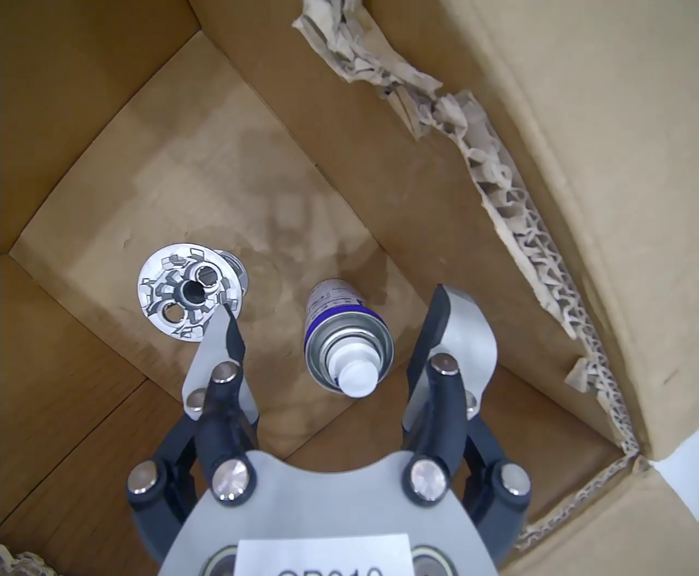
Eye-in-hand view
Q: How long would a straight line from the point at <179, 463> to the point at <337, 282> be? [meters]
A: ~0.136 m
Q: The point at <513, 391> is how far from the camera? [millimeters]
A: ~157 mm
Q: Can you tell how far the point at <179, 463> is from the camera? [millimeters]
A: ~75 mm
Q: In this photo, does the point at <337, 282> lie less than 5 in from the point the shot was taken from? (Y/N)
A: N
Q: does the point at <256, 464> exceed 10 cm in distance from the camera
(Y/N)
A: N
